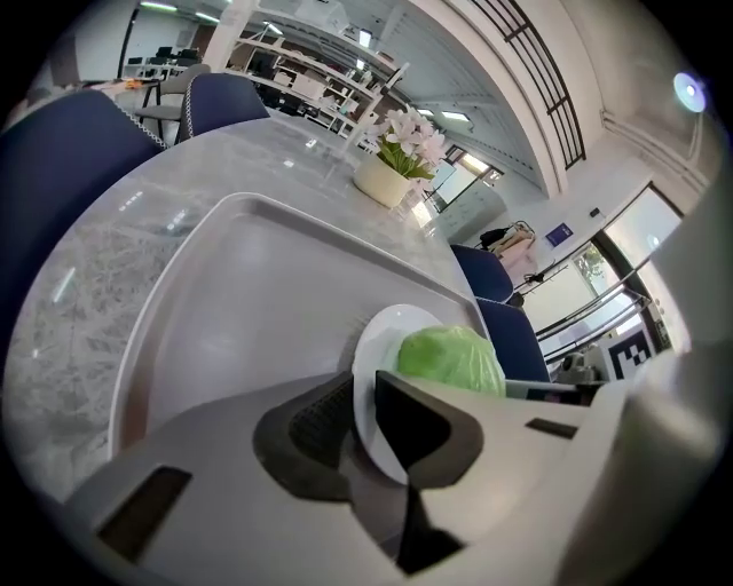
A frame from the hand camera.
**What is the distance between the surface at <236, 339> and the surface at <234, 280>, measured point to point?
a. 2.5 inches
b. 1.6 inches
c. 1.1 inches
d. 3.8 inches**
b. 1.6 inches

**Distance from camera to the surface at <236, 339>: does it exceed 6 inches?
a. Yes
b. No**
b. No

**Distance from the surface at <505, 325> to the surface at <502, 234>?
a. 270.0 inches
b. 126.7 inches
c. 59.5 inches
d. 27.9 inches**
b. 126.7 inches

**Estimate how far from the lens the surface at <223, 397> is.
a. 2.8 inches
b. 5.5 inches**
a. 2.8 inches

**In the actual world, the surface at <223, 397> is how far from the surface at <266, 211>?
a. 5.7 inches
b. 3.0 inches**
a. 5.7 inches

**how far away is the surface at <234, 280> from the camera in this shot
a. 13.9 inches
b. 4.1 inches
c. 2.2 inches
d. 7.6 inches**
b. 4.1 inches

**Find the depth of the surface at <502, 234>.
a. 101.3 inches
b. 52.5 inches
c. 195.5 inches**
a. 101.3 inches

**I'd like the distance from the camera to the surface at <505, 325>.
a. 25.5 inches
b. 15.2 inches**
b. 15.2 inches

